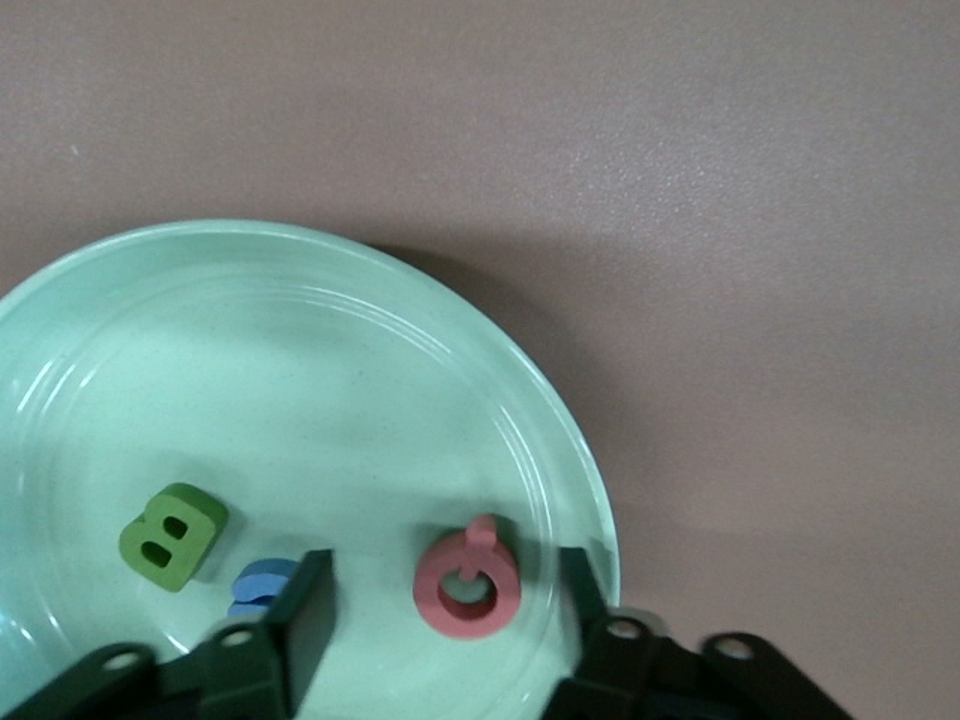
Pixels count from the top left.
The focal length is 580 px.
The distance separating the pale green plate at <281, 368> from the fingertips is 8 centimeters.
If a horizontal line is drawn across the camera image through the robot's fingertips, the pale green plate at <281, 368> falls above it.
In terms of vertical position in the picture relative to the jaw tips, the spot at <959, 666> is further down.
